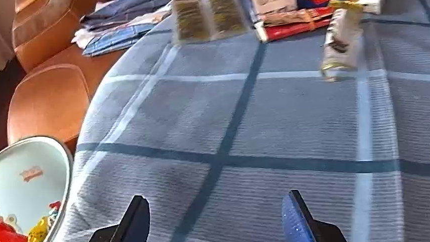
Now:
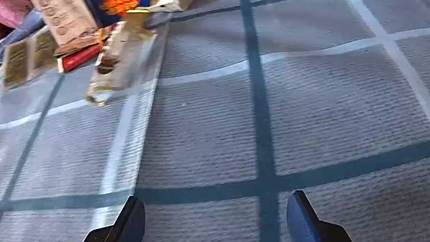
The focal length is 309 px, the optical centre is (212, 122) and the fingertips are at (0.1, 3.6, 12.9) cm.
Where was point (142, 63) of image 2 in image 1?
[361, 52]
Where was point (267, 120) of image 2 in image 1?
out of view
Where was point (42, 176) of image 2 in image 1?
[274, 136]
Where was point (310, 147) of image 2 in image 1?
out of view
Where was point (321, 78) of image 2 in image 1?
out of view
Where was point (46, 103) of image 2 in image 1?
[251, 66]
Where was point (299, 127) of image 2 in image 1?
out of view
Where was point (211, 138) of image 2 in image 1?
out of view
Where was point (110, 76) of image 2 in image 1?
[346, 56]
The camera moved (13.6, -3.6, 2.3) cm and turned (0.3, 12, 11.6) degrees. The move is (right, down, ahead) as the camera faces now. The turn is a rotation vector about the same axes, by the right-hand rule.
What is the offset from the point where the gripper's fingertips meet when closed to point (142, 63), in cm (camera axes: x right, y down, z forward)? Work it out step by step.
In image 1: (361, 52)
Lens distortion: too large to triangulate
Depth: about 27.9 cm
Right of the camera: about -6.5 cm
Down from the camera: about -5.5 cm
From the fingertips = (right, down, depth) - fingertips = (-6.5, -5.5, 27.9) - (0.1, 3.6, 12.9) = (-6.6, -9.1, 15.0) cm
Between the fingers? no
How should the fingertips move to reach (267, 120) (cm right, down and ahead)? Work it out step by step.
In image 1: out of view, so can't triangulate
Depth: about 19.2 cm
Right of the camera = (x - centre x) * depth / focal length = (267 - 212) * 19.2 / 309 = 3.4 cm
Down from the camera = (y - centre y) * depth / focal length = (120 - 122) * 19.2 / 309 = -0.1 cm
From the fingertips = (right, down, depth) - fingertips = (3.4, -0.1, 19.2) - (0.1, 3.6, 12.9) = (3.3, -3.7, 6.3) cm
Between the fingers? no
